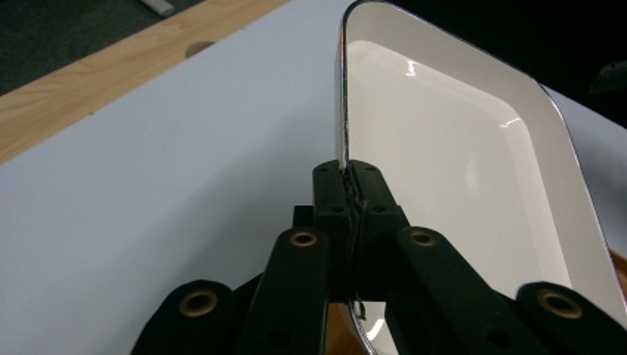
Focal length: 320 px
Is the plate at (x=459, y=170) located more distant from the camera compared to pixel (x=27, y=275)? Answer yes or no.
no
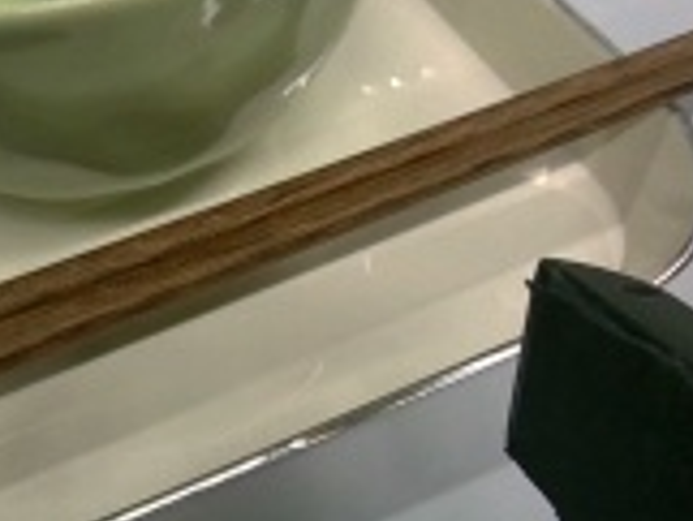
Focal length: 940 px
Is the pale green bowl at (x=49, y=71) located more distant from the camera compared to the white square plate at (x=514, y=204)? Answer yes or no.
no
